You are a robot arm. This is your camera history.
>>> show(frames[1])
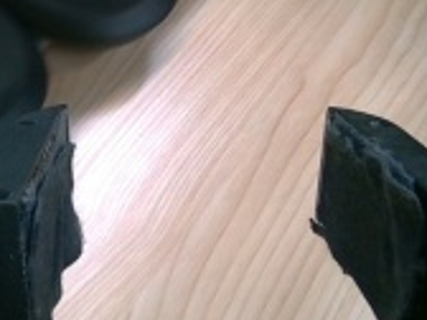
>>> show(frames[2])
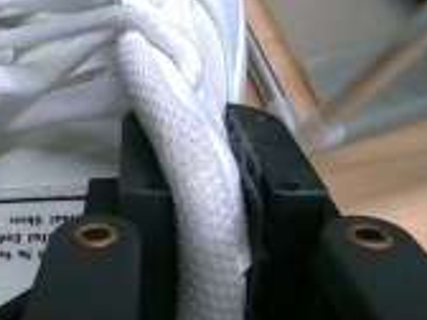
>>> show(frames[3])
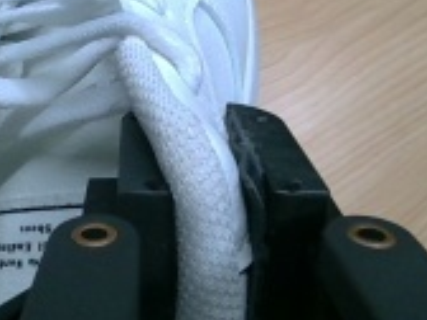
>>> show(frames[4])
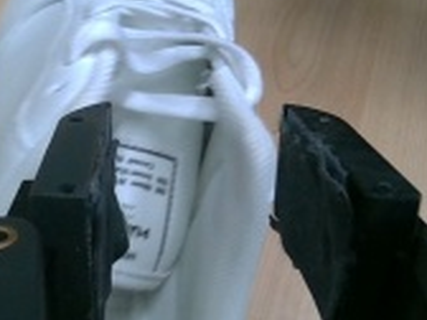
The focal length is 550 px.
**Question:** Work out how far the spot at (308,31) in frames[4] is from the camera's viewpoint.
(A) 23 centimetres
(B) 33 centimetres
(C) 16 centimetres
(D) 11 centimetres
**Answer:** (B)

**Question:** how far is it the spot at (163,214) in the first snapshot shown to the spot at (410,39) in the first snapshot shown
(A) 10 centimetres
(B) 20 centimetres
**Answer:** (B)

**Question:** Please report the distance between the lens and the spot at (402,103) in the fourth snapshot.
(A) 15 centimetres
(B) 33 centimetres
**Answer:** (B)

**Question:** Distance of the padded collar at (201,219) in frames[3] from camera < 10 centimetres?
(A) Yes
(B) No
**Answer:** (A)

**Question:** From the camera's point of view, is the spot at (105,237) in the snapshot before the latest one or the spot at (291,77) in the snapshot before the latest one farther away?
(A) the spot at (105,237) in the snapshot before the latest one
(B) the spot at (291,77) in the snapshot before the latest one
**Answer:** (B)

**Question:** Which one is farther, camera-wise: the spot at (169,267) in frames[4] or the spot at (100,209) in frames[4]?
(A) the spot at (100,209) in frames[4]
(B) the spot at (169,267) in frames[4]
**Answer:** (B)

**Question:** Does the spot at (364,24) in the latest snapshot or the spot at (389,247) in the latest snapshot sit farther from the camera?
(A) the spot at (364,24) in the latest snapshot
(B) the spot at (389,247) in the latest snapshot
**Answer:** (A)

